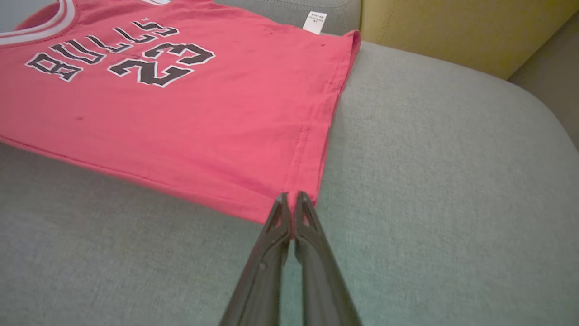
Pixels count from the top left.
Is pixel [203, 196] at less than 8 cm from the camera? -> no
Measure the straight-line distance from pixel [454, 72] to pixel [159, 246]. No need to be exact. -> 42 cm
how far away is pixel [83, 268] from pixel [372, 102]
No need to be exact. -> 30 cm
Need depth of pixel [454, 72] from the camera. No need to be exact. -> 31 cm
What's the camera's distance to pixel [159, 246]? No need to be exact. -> 16 cm
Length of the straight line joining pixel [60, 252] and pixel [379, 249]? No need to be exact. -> 24 cm
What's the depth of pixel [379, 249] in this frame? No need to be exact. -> 17 cm
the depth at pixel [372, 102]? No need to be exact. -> 25 cm
